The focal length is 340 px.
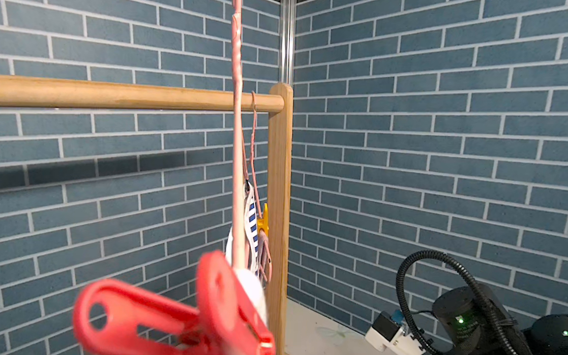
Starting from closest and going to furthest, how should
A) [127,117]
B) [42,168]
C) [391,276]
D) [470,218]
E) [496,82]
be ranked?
[42,168] → [127,117] → [496,82] → [470,218] → [391,276]

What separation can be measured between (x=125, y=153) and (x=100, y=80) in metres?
0.142

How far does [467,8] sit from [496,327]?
23.40 inches

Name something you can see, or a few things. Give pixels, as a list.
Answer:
- pink wire hanger [237, 25]

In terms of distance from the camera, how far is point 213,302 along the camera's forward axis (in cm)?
7.4

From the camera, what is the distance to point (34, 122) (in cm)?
54.6

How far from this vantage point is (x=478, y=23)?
74.9cm

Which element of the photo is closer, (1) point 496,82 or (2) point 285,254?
(2) point 285,254

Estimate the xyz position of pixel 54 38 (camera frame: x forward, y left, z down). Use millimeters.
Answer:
(556, 401, -225)

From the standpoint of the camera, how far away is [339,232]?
1.012 metres

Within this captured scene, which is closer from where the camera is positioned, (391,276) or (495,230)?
(495,230)

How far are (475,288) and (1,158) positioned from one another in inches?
28.52

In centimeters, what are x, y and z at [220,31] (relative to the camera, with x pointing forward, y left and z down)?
(83.1, 16.1, -33.0)

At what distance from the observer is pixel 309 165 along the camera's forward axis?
1048 mm

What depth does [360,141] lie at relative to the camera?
0.936 metres

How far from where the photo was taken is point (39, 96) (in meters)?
0.318

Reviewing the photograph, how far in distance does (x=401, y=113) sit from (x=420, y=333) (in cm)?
51.0

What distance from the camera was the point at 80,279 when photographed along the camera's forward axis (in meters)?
0.638
